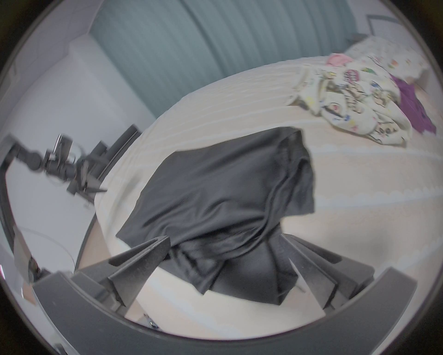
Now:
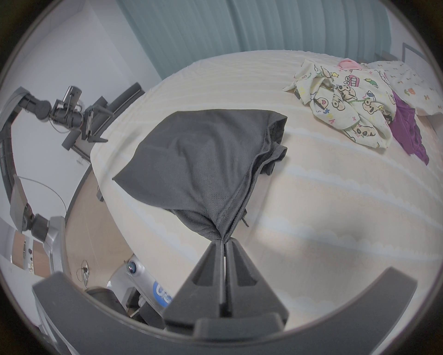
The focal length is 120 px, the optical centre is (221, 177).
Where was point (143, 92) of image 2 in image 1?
[140, 133]
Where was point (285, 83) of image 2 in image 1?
[284, 96]
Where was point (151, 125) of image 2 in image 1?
[151, 169]
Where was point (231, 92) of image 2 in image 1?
[231, 119]
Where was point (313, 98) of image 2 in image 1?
[324, 106]
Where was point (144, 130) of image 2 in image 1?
[144, 175]
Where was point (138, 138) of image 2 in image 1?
[139, 185]
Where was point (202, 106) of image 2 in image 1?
[203, 140]
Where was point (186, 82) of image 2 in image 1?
[179, 117]
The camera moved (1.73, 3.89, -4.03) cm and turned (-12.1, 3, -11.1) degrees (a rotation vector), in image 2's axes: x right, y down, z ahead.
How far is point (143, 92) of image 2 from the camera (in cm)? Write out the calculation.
Same point in image 1: (140, 133)
Lens distortion: too large to triangulate
Depth by eye ≈ 164.9 cm
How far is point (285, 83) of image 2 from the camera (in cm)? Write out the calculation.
Same point in image 1: (284, 96)
Lens distortion: too large to triangulate
Depth by eye ≈ 27.0 cm
